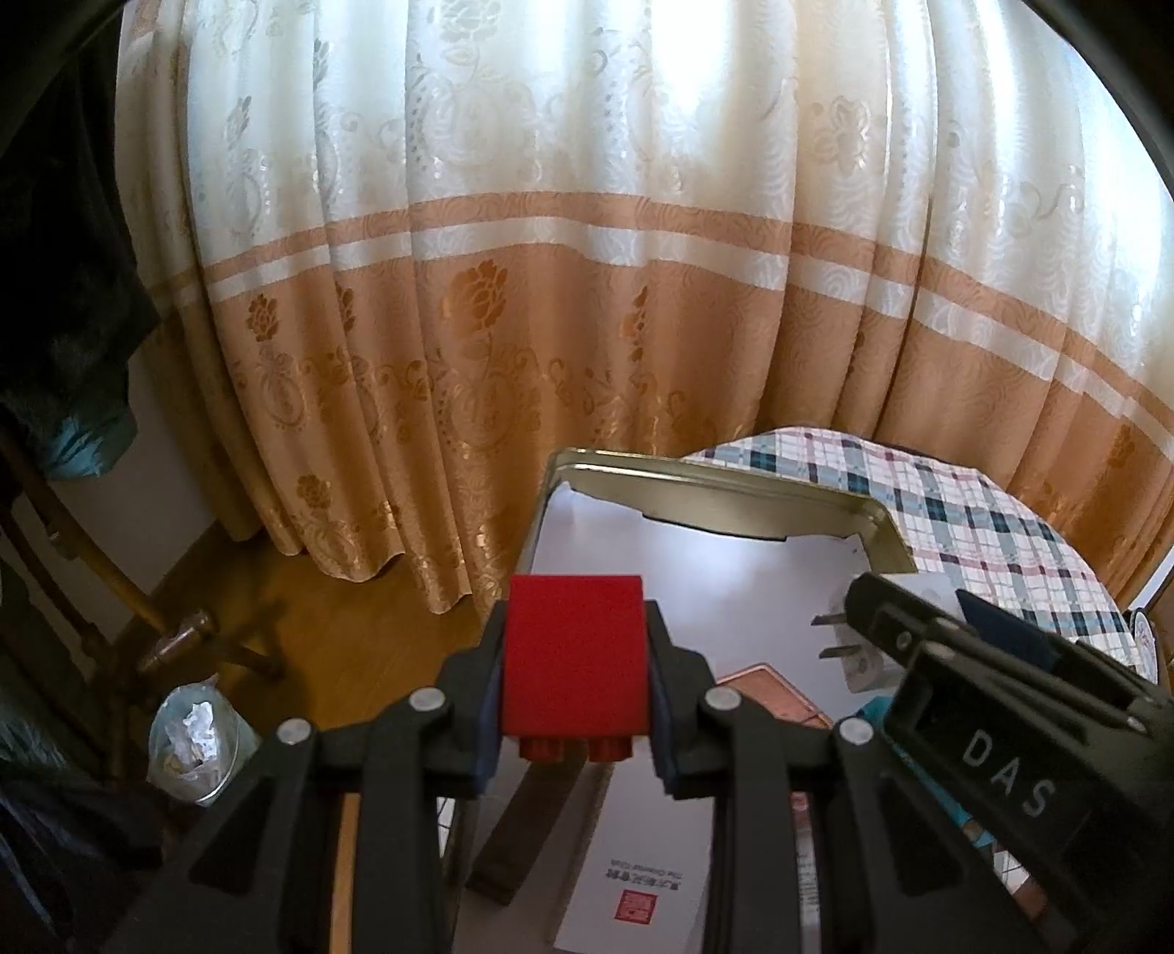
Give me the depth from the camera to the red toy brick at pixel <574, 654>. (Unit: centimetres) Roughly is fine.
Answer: ~9 centimetres.
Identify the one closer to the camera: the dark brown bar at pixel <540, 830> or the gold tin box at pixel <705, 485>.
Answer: The dark brown bar.
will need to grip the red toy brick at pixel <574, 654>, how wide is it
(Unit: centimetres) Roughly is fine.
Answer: ~3 centimetres.
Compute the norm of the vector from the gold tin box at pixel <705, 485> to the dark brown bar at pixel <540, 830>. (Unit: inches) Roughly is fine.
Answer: ~7 inches.
